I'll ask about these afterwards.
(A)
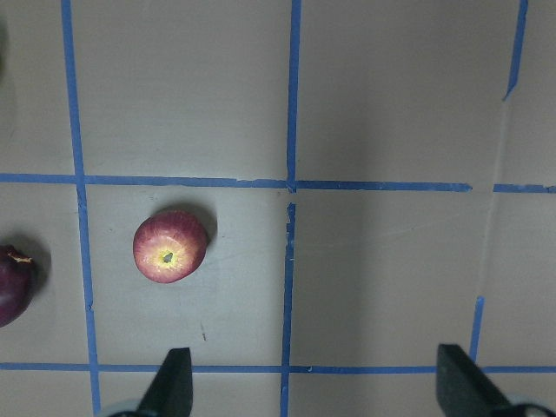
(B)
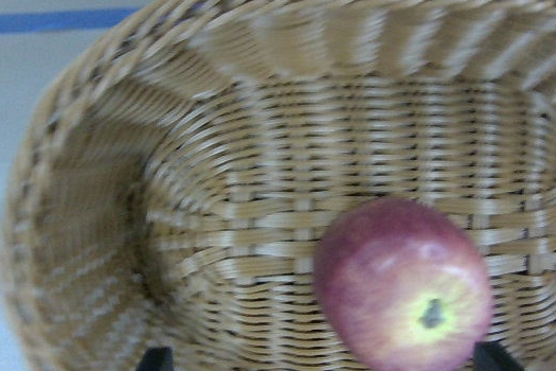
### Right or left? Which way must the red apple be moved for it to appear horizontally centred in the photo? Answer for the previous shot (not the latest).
right

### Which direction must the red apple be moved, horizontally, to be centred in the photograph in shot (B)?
left

